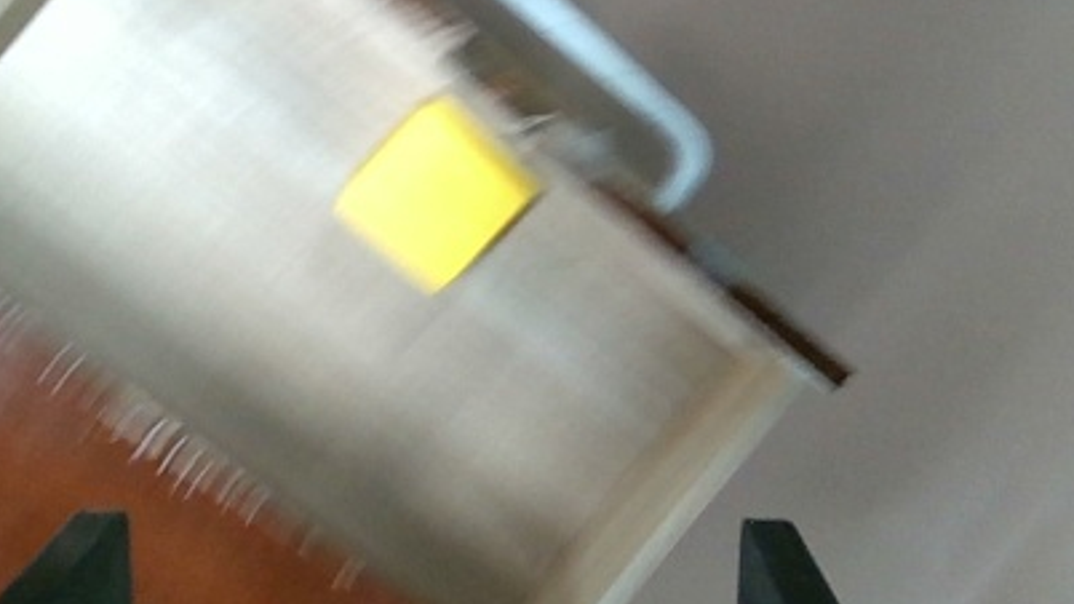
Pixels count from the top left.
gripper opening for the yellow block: 6 cm
